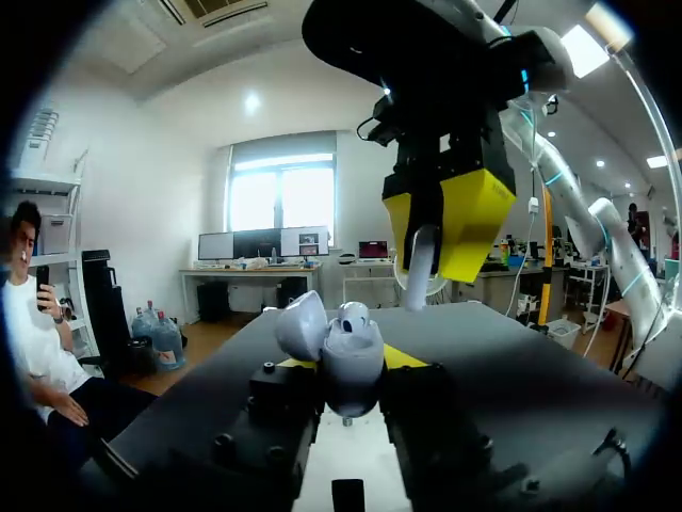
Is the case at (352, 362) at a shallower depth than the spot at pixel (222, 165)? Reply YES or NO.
YES
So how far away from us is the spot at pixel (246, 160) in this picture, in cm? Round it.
281 cm
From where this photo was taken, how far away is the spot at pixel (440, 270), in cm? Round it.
8 cm
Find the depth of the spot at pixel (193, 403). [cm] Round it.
19 cm
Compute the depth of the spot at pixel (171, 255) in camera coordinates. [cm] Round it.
202 cm
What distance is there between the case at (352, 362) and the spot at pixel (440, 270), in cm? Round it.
5 cm
